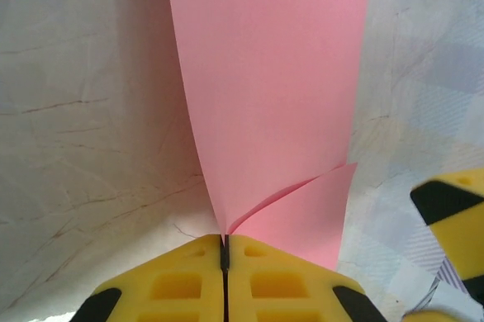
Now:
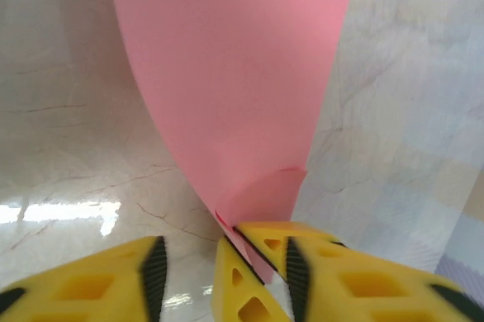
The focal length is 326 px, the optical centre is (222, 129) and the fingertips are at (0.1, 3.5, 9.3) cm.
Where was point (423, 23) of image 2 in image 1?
out of view
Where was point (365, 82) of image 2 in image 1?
[416, 59]
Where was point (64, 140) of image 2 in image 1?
[78, 151]
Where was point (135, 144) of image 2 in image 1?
[172, 150]
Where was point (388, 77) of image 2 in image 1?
[437, 54]
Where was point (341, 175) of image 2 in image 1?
[383, 166]
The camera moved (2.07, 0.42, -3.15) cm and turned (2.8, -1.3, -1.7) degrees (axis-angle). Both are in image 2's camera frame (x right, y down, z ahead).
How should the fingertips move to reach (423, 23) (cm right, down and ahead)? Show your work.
In image 1: out of view, so can't triangulate
Depth by eye ≈ 23.8 cm
Right of the camera ≈ 14.9 cm
Down from the camera ≈ -7.9 cm
From the fingertips = (right, down, depth) - fingertips = (14.9, -7.9, 23.8) - (0.1, 3.5, 9.3) = (14.8, -11.4, 14.5) cm
Is that point where the fingertips would close? no
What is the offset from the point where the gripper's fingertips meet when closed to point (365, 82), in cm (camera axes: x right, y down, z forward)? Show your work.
In image 1: (416, 59)
Lens distortion: small
Corrected for the turn = (416, 59) rotated by (-2.8, 1.3, 1.7) degrees = (426, 81)
Disparity in x = 426 - 365 = 61 px
Pixels from centre = 426 - 222 = 204 px
Depth = (focal length × move right - pixels from centre × move ahead) / disparity = (326 × 2.07 - 204 × (-3.15)) / 61 = (674.82 - (-642.6)) / 61 = 1317.42 / 61 = 21.6 cm
Right of the camera ≈ 9.6 cm
Down from the camera ≈ -3.2 cm
From the fingertips = (right, down, depth) - fingertips = (9.6, -3.2, 21.6) - (0.1, 3.5, 9.3) = (9.5, -6.7, 12.3) cm
Is that point where the fingertips would close? no
